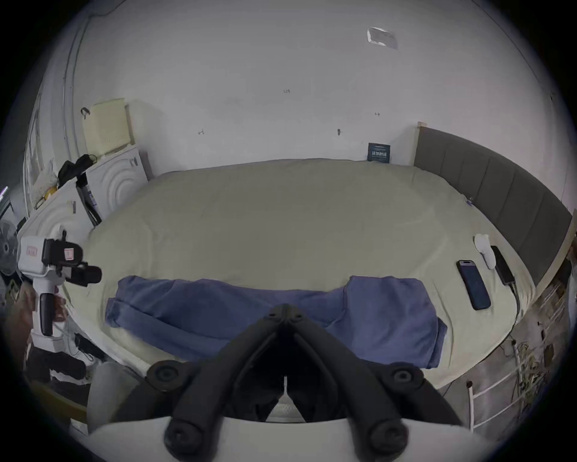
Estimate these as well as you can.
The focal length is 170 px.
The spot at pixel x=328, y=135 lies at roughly 101.1 centimetres from the camera.
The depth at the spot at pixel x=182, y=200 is 64.3 centimetres.
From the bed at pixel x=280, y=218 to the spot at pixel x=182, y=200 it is 47.4 centimetres.
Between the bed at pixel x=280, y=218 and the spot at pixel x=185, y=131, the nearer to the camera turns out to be the bed at pixel x=280, y=218.
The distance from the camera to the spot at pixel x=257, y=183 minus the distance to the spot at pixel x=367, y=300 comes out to 50.0 centimetres.
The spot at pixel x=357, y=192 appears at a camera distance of 59.8 centimetres.
